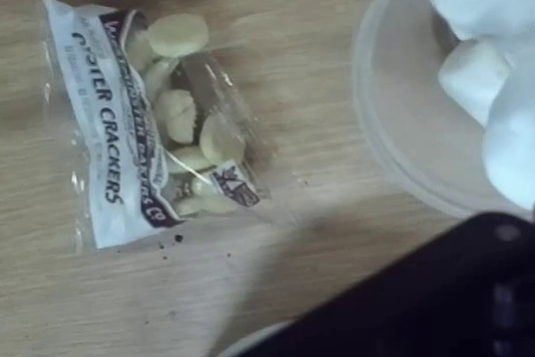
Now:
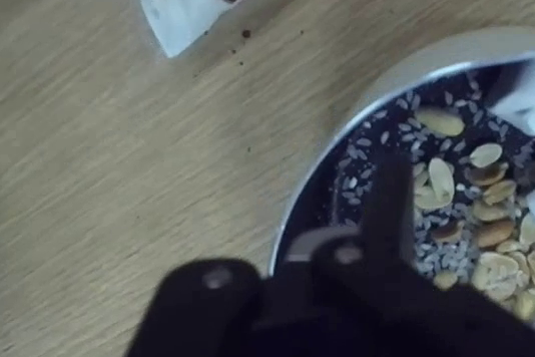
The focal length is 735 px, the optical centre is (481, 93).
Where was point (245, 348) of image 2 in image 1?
on the gripper
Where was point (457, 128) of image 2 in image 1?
out of view
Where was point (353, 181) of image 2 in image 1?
out of view
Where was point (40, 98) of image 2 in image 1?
out of view
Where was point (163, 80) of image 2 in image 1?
[88, 245]
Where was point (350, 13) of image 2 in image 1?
[277, 257]
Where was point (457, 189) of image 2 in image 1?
out of view
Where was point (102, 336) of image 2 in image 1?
out of view
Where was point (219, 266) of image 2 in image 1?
on the gripper
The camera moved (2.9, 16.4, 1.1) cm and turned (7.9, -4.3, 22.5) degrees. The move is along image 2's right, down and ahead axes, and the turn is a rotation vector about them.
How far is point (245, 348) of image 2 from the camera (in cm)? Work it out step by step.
Match in image 1: it moves with the camera, so can't triangulate
Depth by eye ≈ 10.0 cm
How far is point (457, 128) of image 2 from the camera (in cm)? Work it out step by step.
Match in image 1: out of view, so can't triangulate
Depth by eye ≈ 28.9 cm
